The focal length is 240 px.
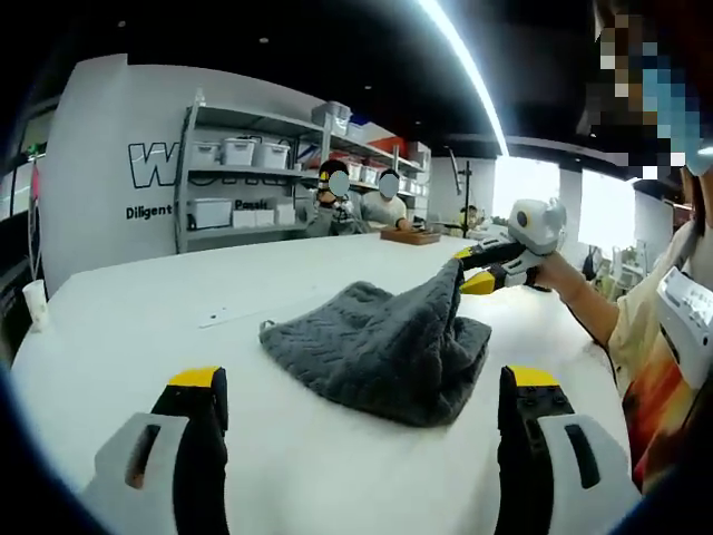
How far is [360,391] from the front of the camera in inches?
7.38

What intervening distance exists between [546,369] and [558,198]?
0.779 ft

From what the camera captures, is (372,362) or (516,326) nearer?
(372,362)

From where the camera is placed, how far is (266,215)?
232.8 centimetres

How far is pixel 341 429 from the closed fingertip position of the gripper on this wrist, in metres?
0.098

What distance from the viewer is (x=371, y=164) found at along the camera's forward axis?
3.942 metres

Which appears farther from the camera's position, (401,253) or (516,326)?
(401,253)

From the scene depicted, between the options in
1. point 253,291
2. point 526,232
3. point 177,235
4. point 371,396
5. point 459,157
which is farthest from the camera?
point 459,157

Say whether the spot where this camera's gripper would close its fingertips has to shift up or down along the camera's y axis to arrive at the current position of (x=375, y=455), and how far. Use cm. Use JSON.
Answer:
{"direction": "down", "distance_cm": 9.5}

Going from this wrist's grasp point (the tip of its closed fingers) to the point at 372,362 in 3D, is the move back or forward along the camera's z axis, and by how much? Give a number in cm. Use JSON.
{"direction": "forward", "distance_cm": 6.8}

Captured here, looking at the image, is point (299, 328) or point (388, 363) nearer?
point (388, 363)

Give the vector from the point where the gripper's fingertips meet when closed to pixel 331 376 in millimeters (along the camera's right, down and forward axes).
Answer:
(-27, 58, 92)

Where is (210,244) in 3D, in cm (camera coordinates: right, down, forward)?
(-159.7, -23.5, 212.3)

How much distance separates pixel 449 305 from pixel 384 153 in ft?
12.068

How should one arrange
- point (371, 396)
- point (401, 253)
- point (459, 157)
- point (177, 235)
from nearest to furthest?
1. point (371, 396)
2. point (401, 253)
3. point (177, 235)
4. point (459, 157)

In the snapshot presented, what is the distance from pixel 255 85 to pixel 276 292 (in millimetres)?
2994

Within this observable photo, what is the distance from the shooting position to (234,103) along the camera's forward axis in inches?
76.11

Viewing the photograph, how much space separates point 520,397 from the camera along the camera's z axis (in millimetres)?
67

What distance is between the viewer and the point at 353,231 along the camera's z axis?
5.550 ft

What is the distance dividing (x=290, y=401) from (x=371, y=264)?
1.880 feet

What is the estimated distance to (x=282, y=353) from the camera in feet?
0.823

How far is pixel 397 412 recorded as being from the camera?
0.571 ft

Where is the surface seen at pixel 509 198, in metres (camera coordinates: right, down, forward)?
(3.581, -1.636, 4.707)

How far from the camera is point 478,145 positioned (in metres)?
4.739

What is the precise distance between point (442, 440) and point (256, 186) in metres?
2.907

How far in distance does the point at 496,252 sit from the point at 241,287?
48.6cm

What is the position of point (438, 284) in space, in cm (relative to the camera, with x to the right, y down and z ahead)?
(7.5, 1.7, 22.1)
